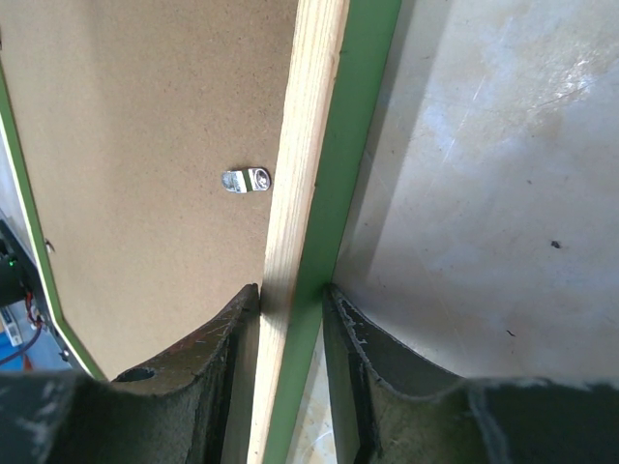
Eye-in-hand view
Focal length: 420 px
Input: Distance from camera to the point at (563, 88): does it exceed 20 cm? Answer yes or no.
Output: no
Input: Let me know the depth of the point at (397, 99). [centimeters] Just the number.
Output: 10.7
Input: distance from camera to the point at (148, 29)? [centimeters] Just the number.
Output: 15.8
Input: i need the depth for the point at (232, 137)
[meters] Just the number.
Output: 0.145
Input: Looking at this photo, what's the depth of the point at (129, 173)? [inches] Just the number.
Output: 8.3
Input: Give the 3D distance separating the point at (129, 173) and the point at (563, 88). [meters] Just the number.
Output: 0.192
